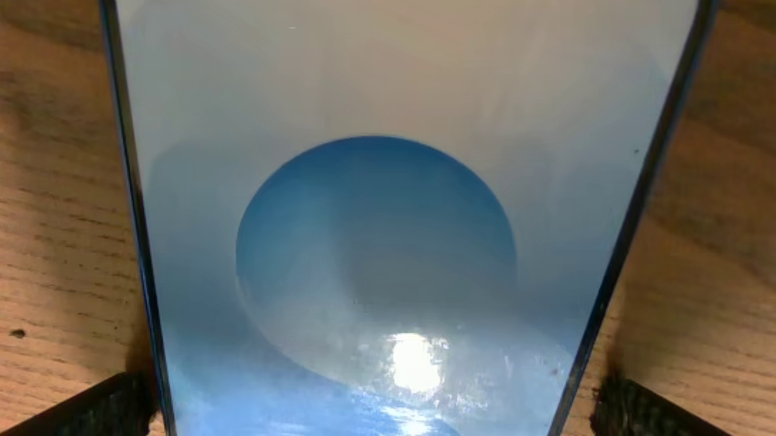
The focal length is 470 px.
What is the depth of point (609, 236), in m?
0.071
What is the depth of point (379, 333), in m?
0.080
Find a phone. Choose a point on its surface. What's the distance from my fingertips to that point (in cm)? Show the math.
Where the fingertips would meet: at (371, 401), depth: about 9.5 cm
Phone: at (393, 133), depth: about 6.5 cm
Forward = object depth - fingertip depth = 6.5 - 9.5 = -3.0 cm
Right of the fingertips: about 0.3 cm
Down from the fingertips: about -4.8 cm
Distance = sqrt(forward^2 + right^2 + down^2) = sqrt((-3.0)^2 + 0.3^2 + (-4.8)^2) = 5.7 cm
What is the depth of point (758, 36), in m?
0.066
